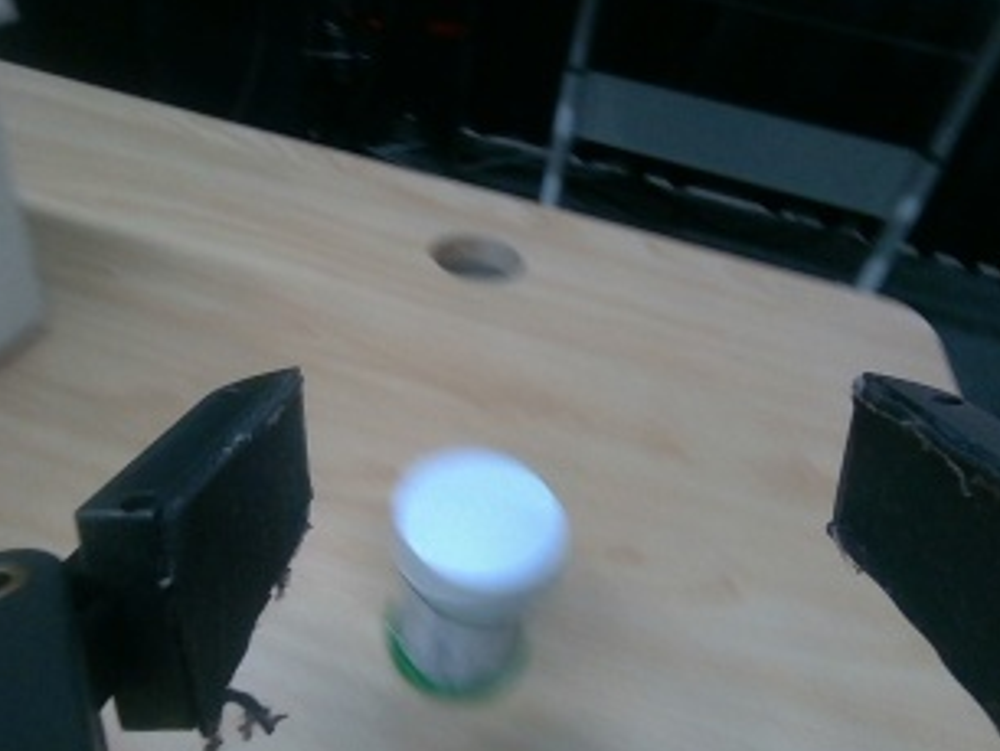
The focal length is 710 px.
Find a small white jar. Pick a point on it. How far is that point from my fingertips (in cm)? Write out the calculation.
Where the fingertips would meet: pixel (558, 422), depth ≈ 11.2 cm
Small white jar: pixel (482, 530), depth ≈ 16.6 cm
Forward = object depth − fingertip depth = 16.6 − 11.2 = 5.4 cm
Right of the fingertips ≈ -1.3 cm
Down from the fingertips ≈ 2.8 cm
Distance = √(forward² + right² + down²) = √(5.4² + (-1.3)² + 2.8²) = 6.2 cm
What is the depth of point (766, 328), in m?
0.37
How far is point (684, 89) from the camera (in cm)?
151.7
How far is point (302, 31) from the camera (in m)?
1.37
